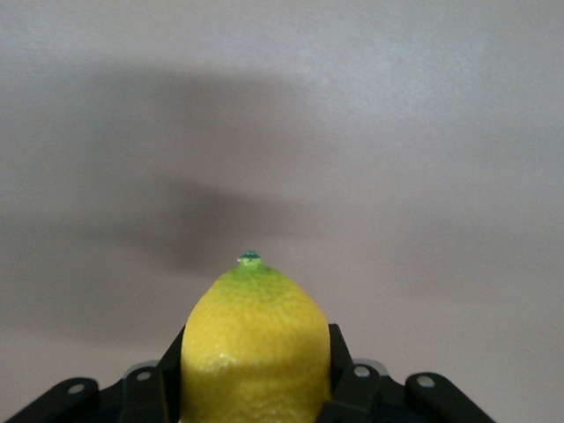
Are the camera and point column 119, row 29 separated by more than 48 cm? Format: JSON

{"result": false}

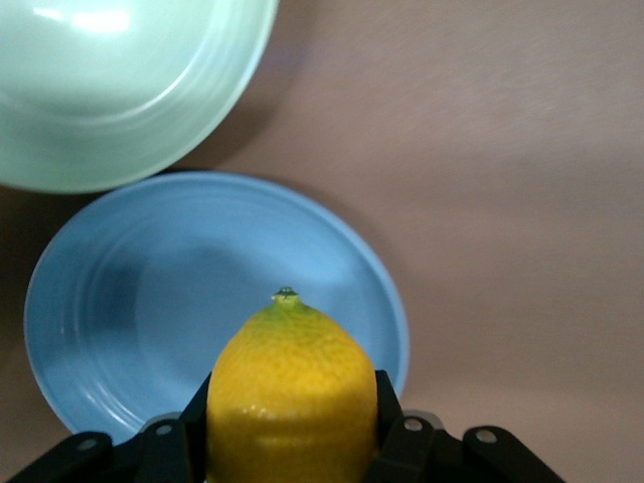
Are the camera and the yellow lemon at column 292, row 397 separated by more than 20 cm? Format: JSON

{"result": false}

